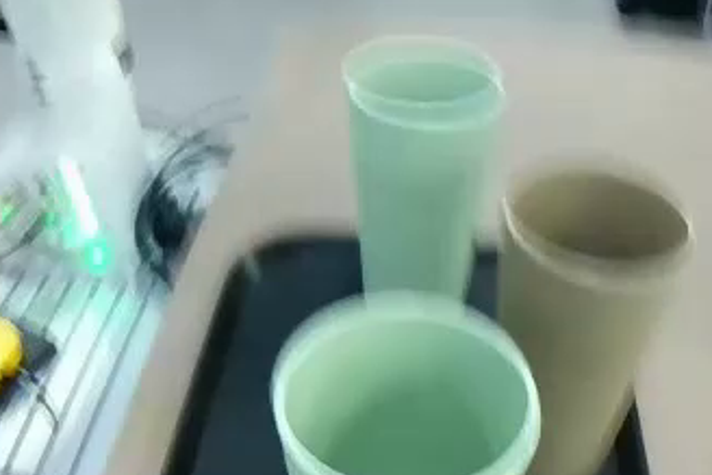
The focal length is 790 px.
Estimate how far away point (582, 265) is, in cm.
39.1
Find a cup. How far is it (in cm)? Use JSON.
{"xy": [439, 146], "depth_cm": 39.5}
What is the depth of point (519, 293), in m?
0.33
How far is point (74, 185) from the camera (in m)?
0.73
